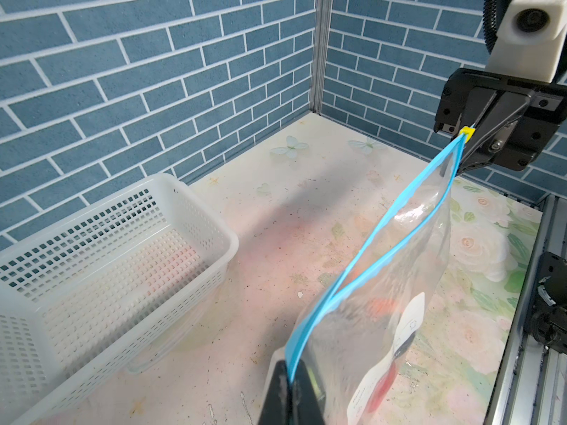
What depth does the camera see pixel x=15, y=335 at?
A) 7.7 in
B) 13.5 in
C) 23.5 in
B

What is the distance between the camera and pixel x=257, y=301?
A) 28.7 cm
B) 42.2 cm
B

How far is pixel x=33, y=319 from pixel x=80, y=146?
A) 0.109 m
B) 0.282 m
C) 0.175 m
B

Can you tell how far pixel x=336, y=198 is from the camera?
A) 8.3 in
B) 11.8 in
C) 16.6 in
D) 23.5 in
D

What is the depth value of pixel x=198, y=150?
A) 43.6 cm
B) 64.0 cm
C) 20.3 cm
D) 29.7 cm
B

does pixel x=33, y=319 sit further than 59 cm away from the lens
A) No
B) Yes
A

